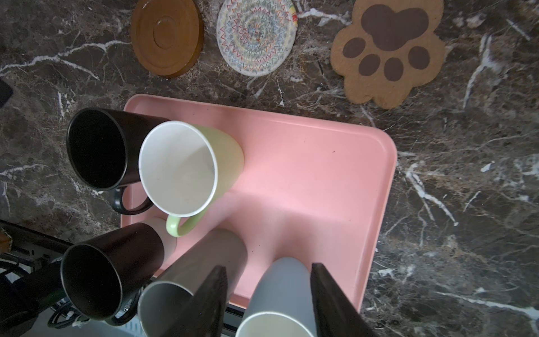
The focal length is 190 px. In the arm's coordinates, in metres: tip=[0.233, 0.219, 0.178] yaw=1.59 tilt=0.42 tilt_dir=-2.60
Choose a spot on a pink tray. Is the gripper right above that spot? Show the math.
Pink tray: at (302, 206)
Spot straight below the gripper: (296, 194)
Error right in the image ≈ 0.008 m
Error up in the image ≈ -0.015 m
Image right, in the arm's axes = (cos(yaw), sin(yaw)) = (cos(1.59), sin(1.59)) = (-0.019, 1.000)
Image up, in the arm's axes = (-sin(yaw), cos(yaw)) = (-1.000, -0.019)
Move = error right · image right + error up · image up = 0.008 · (-0.019, 1.000) + (-0.015) · (-1.000, -0.019) = (0.015, 0.008) m
New position = tip + move = (0.233, 0.219) + (0.015, 0.008) = (0.248, 0.227) m
Distance to move = √(0.015² + 0.008²) = 0.017 m
Lined up (within 0.02 m)? 0.017 < 0.02, so yes
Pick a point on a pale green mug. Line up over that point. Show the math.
Pale green mug: at (182, 155)
Spot straight below the gripper: (296, 194)
Error right in the image ≈ -0.126 m
Error up in the image ≈ 0.049 m
Image right, in the arm's axes = (cos(yaw), sin(yaw)) = (cos(1.59), sin(1.59)) = (-0.019, 1.000)
Image up, in the arm's axes = (-sin(yaw), cos(yaw)) = (-1.000, -0.019)
Move = error right · image right + error up · image up = -0.126 · (-0.019, 1.000) + 0.049 · (-1.000, -0.019) = (-0.047, -0.127) m
New position = tip + move = (0.233, 0.219) + (-0.047, -0.127) = (0.186, 0.092) m
Distance to move = √((-0.047)² + (-0.127)²) = 0.135 m
Already lined up (within 0.02 m)? 0.135 ≥ 0.02, so no
